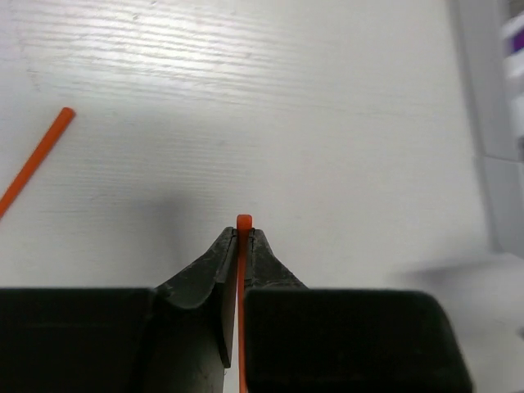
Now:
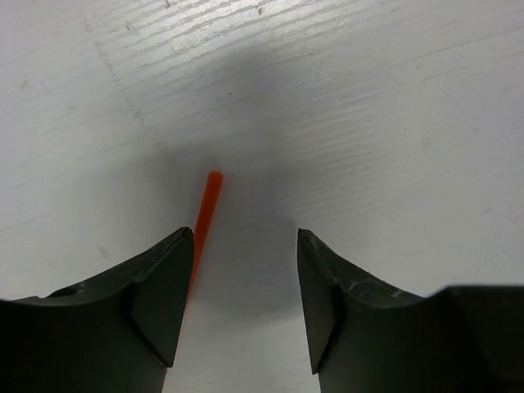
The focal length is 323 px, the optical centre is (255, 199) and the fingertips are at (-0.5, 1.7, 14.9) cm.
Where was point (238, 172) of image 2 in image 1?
[89, 116]
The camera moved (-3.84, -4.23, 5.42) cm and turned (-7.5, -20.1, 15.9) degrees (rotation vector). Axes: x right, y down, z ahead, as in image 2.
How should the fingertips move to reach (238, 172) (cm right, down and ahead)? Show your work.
Match in image 1: (89, 116)
Lens distortion: small
With the camera's turn undone = (89, 116) rotated by (7.5, 20.1, -15.9) degrees = (191, 112)
Shift in y = 112 - 172 = -60 px
Pixels from centre = 112 - 199 = -87 px
Depth = (focal length * move down - pixels from centre * move ahead) / shift = (323 * (-4.23) - (-87) * 5.42) / (-60) = (-1366.29 - (-471.54)) / (-60) = -894.75 / (-60) = 14.9 cm
Right of the camera = (x - centre x) * depth / focal length = (238 - 255) * 14.9 / 323 = -0.8 cm
Down from the camera = (y - centre y) * depth / focal length = (172 - 199) * 14.9 / 323 = -1.2 cm
Offset = (right, down, depth) - fingertips = (-0.8, -1.2, 14.9) - (-0.5, 1.7, 14.9) = (-0.3, -2.9, 0.0) cm
Would the fingertips close on that exact spot? no
